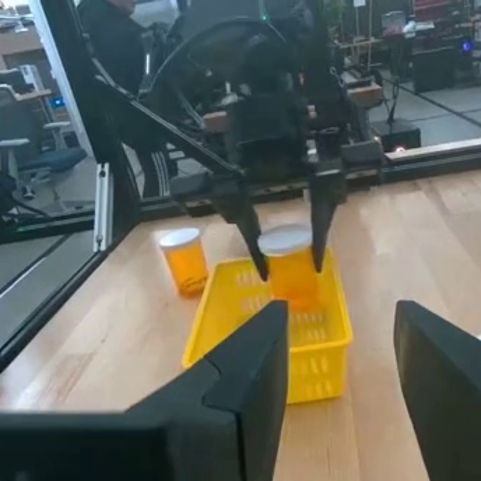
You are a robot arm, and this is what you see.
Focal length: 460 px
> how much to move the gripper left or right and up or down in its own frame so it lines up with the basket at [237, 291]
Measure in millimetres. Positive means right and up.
[-73, -123]
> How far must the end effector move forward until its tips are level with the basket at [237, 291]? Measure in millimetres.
281
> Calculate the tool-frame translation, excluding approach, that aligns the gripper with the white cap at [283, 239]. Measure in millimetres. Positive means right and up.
[-28, -65]
